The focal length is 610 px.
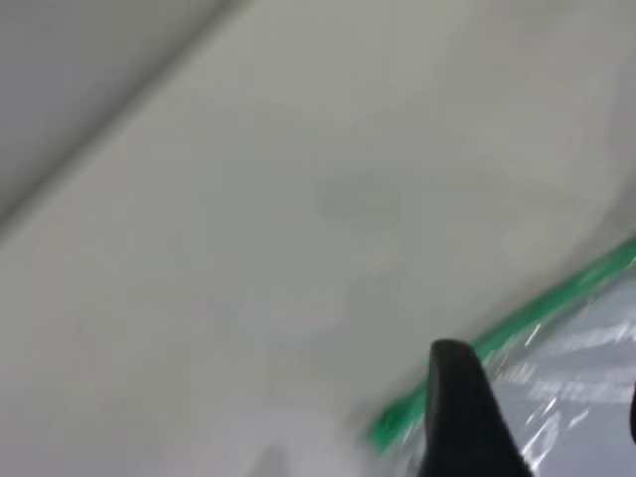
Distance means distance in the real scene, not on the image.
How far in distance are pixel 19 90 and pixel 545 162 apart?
0.829 ft

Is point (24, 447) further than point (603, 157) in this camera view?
No

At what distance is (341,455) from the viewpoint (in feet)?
0.806

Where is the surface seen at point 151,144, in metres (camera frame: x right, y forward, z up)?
(-0.081, 0.287, 0.048)

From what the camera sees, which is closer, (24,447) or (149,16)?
(24,447)

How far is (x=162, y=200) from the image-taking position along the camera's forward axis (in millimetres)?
277

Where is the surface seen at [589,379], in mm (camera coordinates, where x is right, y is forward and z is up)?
(118, 274, -60)

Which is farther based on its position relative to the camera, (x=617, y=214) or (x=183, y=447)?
(x=617, y=214)

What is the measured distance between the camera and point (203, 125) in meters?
0.296

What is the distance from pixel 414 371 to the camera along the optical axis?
0.867ft

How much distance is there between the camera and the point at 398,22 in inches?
13.46

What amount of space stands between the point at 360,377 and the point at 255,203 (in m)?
0.093

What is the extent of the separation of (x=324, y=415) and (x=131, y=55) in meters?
0.198

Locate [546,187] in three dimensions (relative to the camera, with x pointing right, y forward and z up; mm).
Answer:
(113, 312, 30)

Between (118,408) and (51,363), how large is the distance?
3.3 cm

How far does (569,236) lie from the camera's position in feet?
0.994

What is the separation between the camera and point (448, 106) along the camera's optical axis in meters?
0.323

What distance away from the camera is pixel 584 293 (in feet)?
0.958

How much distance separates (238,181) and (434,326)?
11.3cm

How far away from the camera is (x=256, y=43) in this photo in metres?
0.321

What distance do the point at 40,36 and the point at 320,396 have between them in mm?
193
